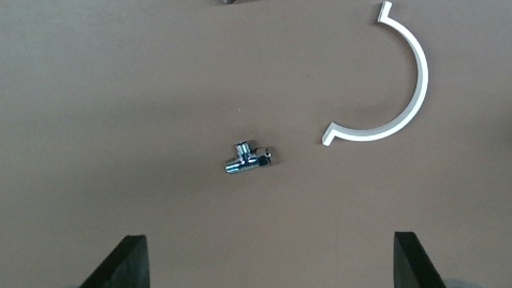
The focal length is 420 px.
Left/right offset of the white C-shaped strip at pixel (335,131) with respect to the end effector? Right by 55 mm.
By how much should the gripper move forward to bring its tips level with the white C-shaped strip at pixel (335,131)? Around 366 mm.
